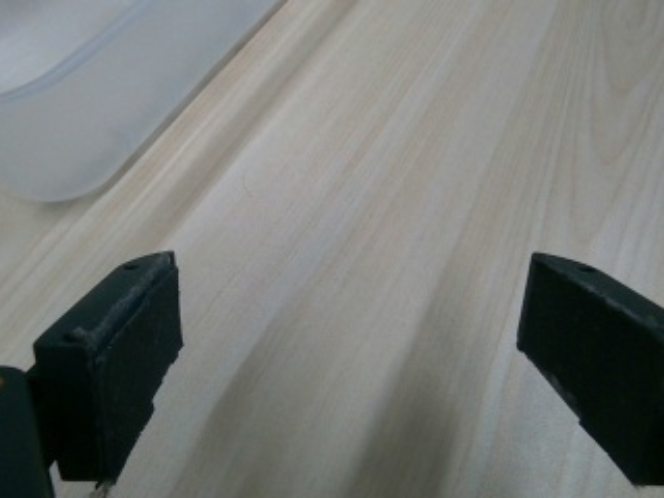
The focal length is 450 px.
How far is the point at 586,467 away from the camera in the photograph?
11.8cm

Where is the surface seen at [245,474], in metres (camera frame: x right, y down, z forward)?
(-0.022, 0.057, 0.112)

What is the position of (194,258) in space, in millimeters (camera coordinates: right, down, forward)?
(-44, 3, 142)

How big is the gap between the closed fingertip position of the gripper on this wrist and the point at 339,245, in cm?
3.5

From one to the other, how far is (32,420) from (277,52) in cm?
17.8

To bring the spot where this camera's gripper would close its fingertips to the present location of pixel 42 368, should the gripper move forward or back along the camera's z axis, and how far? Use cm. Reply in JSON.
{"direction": "back", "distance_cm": 5.2}

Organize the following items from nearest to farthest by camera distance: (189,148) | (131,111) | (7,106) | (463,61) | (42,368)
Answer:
(42,368) < (7,106) < (131,111) < (189,148) < (463,61)

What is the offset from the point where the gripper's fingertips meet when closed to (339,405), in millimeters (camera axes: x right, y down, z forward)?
(-2, 35, 8)

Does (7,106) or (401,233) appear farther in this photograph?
(401,233)

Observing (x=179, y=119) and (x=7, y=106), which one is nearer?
(x=7, y=106)

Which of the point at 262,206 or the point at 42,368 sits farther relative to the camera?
the point at 262,206

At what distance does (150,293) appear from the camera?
0.078 m

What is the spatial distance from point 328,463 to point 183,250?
78 millimetres

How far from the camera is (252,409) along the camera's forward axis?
0.120 m

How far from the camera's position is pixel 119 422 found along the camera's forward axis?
0.224ft

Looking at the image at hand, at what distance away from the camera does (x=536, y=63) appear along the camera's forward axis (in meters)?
0.200

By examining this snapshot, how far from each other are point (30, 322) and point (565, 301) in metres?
0.140

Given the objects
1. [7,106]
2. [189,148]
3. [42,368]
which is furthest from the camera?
[189,148]

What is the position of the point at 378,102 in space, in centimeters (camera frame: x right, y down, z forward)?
(1.9, -5.9, 18.3)

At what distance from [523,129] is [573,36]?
71 mm

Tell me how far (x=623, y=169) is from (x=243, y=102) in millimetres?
147

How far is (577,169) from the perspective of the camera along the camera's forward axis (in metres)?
0.170

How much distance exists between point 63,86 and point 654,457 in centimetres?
14.2

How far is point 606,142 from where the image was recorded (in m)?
0.178

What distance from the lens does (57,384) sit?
0.062 meters

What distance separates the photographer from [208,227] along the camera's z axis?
0.149 meters

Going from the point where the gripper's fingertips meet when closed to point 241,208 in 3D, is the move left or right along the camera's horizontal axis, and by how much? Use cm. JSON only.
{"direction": "left", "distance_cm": 3.5}
